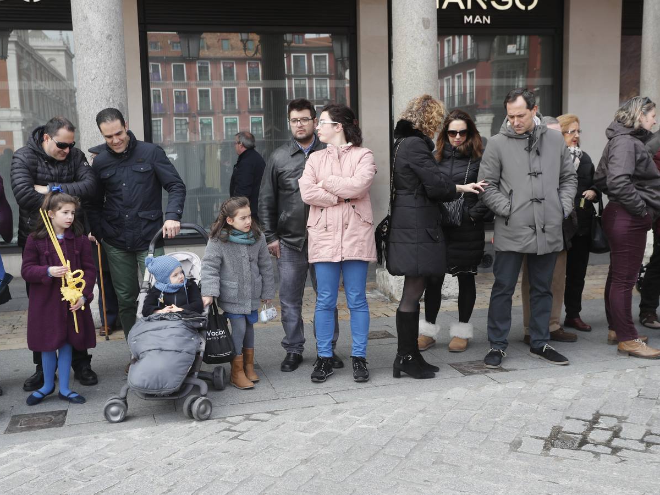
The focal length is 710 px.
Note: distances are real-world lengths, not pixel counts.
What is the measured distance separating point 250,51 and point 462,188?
19.7 ft

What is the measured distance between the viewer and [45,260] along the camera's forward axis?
4.79m

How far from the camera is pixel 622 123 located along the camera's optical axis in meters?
5.49

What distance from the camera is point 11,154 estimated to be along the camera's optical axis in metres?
9.66

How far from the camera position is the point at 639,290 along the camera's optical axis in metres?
6.91

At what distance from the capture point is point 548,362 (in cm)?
550

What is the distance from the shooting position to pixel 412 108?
5.02 metres

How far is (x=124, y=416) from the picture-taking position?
4.47 meters

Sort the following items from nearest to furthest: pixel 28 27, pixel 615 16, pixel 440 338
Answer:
pixel 440 338 → pixel 28 27 → pixel 615 16

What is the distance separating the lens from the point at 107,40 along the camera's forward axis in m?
6.92

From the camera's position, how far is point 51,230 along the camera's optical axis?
4.80 meters

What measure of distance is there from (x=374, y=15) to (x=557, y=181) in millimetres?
5799

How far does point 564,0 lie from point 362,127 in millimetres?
3923

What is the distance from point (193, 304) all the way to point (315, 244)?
3.08 feet

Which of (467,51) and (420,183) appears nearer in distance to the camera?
(420,183)

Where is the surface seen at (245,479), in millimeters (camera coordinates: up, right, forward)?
(-1177, -431, 3600)

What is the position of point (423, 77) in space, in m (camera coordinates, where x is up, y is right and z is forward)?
(1.83, 1.01, 7.71)

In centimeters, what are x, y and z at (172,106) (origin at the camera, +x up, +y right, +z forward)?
(201, -225, 1013)

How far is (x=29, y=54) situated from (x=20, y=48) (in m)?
0.15

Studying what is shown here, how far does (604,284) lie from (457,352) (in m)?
3.51

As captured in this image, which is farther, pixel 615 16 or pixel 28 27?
pixel 615 16

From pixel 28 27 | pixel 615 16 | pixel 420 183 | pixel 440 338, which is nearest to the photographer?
pixel 420 183

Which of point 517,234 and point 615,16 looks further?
point 615,16
